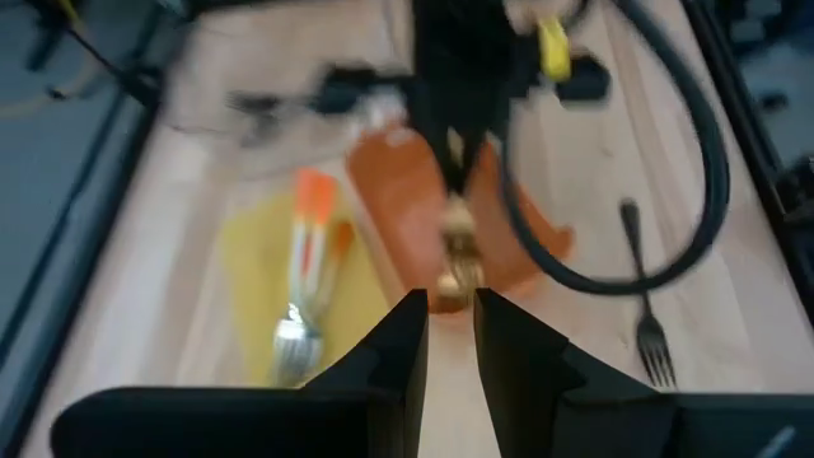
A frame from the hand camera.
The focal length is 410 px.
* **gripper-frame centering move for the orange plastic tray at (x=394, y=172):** left: 2.9 centimeters, then down: 3.7 centimeters
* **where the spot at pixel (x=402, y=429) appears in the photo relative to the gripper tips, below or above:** below
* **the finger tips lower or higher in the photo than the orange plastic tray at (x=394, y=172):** lower
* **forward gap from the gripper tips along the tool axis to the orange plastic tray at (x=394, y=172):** 35.2 centimeters
